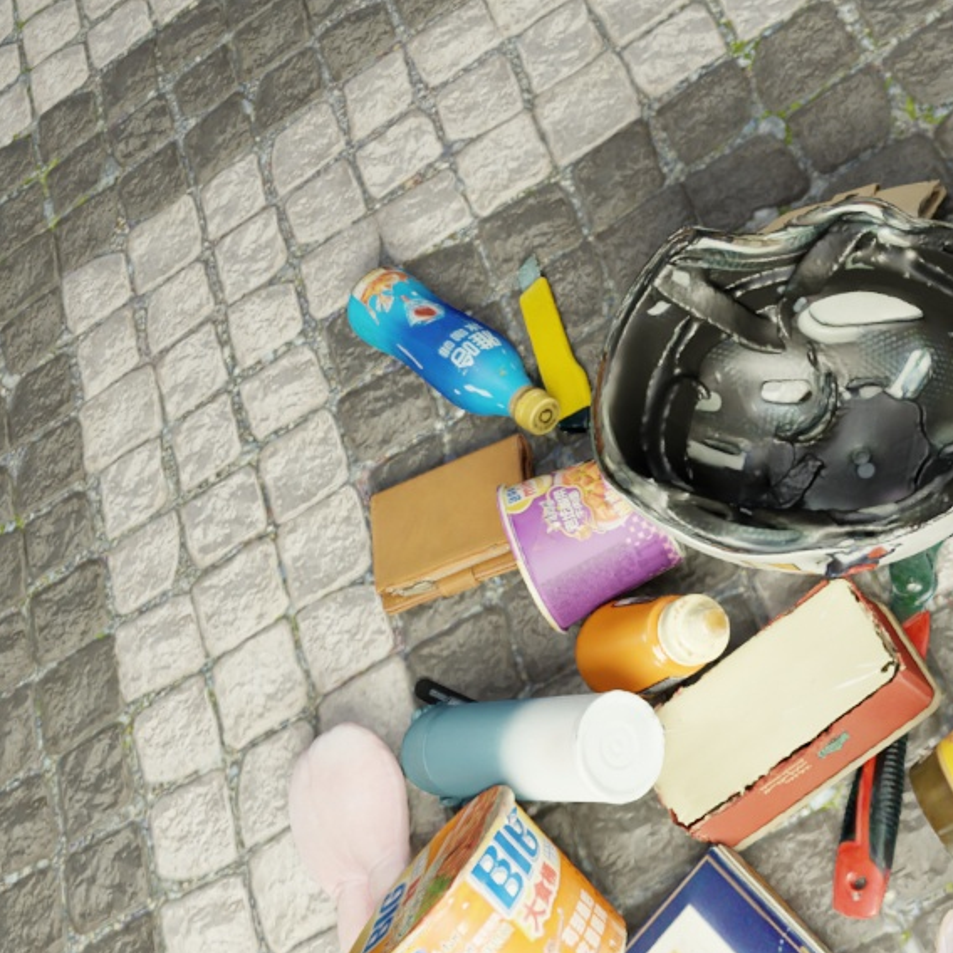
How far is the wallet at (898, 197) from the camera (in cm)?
105.0
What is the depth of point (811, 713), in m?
0.874
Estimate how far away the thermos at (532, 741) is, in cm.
96.1
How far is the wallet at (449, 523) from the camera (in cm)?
112.7
